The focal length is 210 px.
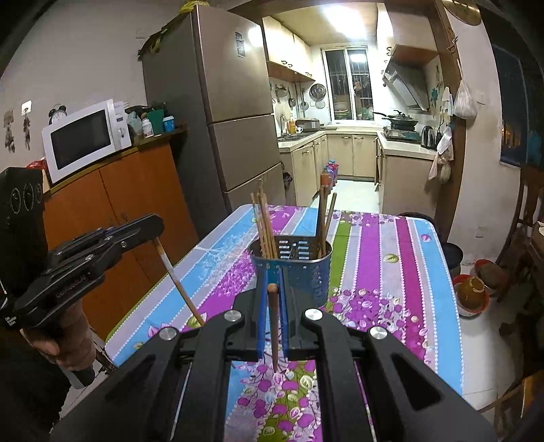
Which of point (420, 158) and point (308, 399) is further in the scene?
point (420, 158)

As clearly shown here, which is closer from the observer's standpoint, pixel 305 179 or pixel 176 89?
pixel 176 89

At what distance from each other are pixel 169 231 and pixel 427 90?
8.316 ft

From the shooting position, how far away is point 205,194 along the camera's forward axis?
111.4cm

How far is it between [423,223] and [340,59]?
341.3cm

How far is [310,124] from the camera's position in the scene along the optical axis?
277.9 centimetres

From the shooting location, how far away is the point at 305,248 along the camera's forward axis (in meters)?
0.414

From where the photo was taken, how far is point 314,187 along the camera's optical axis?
251.9cm

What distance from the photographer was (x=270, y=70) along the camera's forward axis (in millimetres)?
1951

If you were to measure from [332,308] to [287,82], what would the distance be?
130.82 inches

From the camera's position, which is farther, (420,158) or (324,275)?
(420,158)

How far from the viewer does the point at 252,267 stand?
1.815 feet

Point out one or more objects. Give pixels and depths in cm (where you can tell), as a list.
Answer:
- floor (479, 343)
- holder (299, 265): 34.4 cm
- orange cabinet (129, 204): 78.2 cm
- tall fridge (231, 102): 91.0 cm
- microwave (85, 139)

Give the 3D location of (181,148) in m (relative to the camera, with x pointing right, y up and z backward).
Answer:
(-0.517, 0.430, -1.040)

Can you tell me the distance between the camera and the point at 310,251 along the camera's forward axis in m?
0.412

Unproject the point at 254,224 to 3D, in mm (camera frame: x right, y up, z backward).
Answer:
(-67, 2, -754)

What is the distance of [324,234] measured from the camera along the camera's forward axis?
0.366 metres

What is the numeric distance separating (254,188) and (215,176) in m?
0.261
